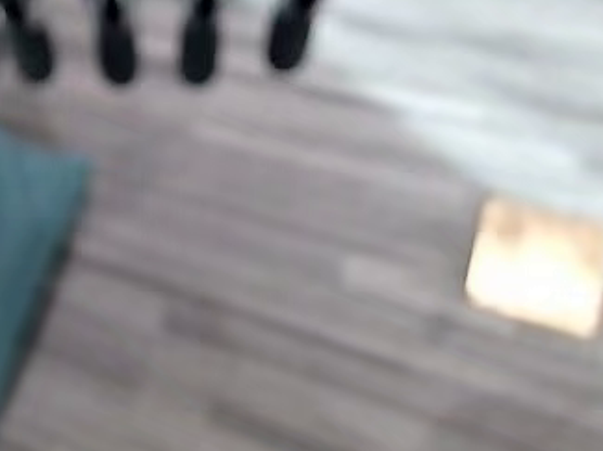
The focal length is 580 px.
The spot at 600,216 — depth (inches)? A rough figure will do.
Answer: 24 in
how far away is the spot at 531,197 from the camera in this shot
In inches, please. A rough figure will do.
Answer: 24 in
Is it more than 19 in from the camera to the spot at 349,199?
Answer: yes
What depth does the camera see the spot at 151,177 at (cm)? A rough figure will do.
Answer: 64 cm
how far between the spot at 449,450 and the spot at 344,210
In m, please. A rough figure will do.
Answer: 0.23 m
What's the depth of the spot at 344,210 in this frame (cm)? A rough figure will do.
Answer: 62 cm
